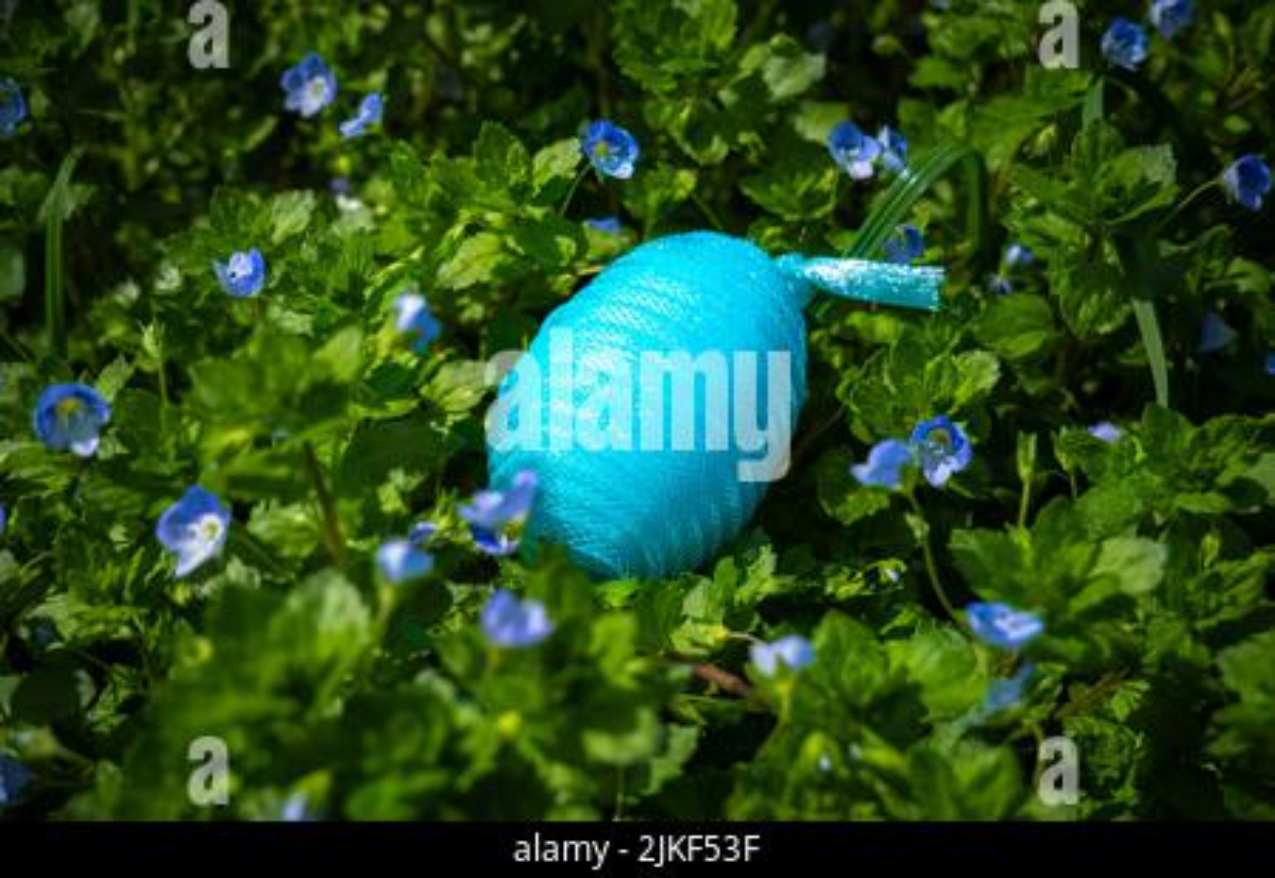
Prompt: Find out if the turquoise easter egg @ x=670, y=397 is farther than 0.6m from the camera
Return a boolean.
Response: false

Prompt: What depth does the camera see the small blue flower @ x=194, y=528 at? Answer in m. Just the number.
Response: 0.282

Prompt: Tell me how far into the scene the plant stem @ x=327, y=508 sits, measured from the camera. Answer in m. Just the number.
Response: 0.279

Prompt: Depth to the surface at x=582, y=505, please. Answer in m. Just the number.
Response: 0.303

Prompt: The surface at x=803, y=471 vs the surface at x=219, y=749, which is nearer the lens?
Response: surface at x=219, y=749

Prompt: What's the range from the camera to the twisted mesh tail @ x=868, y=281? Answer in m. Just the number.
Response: 0.324

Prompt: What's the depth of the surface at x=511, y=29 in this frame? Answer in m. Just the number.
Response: 0.433

